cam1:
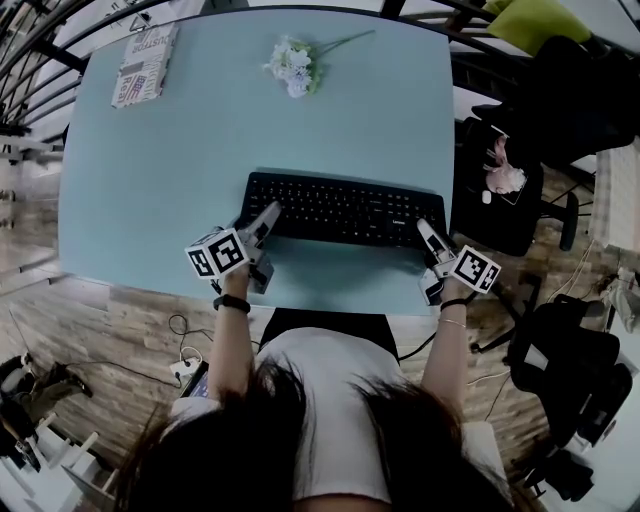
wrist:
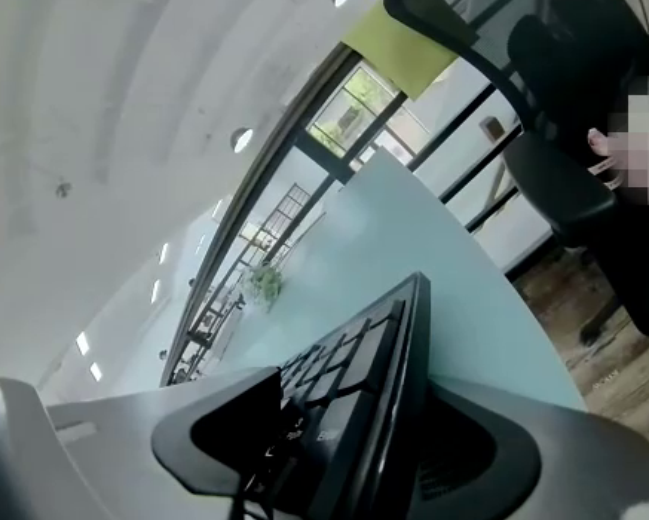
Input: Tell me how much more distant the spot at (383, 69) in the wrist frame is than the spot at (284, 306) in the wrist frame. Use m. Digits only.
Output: 0.097
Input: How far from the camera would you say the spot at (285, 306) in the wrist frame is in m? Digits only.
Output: 0.408
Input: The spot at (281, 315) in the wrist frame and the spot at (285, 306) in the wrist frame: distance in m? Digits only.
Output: 0.018
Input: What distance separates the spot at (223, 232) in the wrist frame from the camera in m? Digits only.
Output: 0.873
